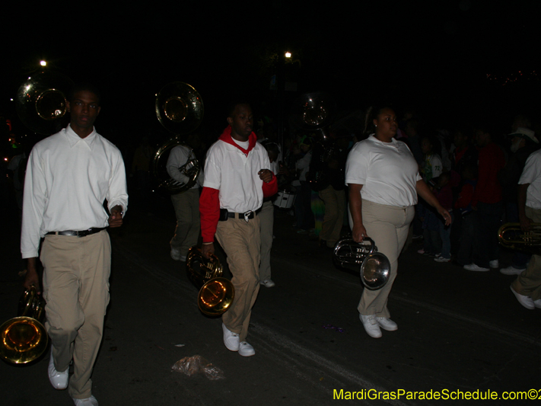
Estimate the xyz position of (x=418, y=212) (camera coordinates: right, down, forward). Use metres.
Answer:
(2.82, 0.19, 8.36)

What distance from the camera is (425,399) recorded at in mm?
3409

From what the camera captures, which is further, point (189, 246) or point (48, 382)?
point (189, 246)

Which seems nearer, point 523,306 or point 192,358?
point 192,358

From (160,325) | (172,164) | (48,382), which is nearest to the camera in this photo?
(48,382)

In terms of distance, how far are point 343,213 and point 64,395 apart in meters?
5.93

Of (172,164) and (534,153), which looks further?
(172,164)

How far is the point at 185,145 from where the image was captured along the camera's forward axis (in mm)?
7286

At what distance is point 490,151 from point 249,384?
505cm

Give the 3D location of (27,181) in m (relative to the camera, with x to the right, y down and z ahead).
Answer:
(-1.67, -0.15, 3.01)

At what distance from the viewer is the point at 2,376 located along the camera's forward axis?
3748 millimetres

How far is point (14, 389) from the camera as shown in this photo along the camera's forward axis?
355 cm

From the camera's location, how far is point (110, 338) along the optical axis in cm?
443

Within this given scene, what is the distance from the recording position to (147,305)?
17.6ft

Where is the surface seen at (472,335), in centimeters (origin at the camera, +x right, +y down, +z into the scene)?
(209, 137, 454)

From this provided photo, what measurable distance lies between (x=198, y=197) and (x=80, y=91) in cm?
415

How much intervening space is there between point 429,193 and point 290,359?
7.20ft

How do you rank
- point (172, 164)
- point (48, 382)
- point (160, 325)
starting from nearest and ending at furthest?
point (48, 382) < point (160, 325) < point (172, 164)

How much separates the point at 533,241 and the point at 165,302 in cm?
445

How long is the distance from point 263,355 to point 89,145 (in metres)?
2.41

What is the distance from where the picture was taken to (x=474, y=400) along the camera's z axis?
11.2ft

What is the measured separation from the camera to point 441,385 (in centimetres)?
360

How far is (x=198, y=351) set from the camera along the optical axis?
4.16 meters
